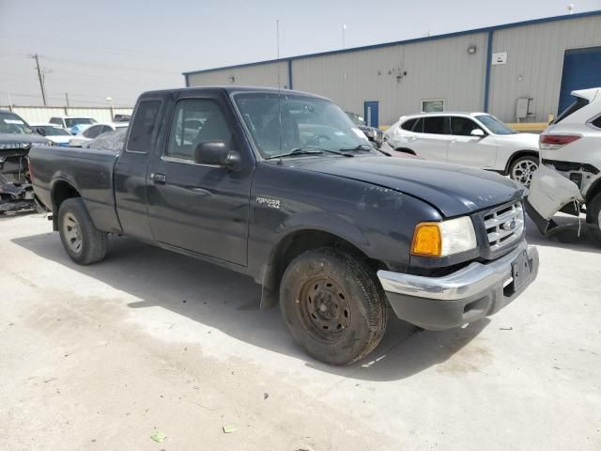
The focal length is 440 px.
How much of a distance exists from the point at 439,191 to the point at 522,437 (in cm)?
140

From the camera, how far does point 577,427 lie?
242 centimetres

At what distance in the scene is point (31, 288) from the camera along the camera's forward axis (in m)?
4.56

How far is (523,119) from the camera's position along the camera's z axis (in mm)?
16859

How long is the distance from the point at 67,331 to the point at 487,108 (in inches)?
695

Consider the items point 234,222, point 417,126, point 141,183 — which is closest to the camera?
point 234,222

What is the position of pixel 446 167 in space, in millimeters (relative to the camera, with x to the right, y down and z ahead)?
(1099, -434, 3334)

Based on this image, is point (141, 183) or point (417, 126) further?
point (417, 126)

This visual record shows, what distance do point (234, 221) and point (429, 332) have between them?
5.87 feet

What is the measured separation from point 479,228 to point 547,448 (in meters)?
1.20

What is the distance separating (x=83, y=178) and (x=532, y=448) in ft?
15.3

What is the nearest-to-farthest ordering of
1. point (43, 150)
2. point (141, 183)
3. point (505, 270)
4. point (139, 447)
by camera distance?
point (139, 447) → point (505, 270) → point (141, 183) → point (43, 150)

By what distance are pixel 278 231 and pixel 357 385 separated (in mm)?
1133

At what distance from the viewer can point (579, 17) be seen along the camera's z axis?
15.1m

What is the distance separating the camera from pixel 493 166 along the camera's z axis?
32.5 ft

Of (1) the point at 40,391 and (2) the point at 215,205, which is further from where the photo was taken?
(2) the point at 215,205

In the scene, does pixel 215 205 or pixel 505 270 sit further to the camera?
pixel 215 205

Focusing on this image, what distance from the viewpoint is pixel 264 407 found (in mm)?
2625

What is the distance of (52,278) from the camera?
486 centimetres

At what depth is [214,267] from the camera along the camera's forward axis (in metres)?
5.12

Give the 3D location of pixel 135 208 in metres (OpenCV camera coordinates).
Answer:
(-1.56, -0.16, 4.21)

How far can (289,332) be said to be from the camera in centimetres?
329

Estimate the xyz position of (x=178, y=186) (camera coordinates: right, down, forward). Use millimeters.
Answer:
(-1018, -326, 3709)
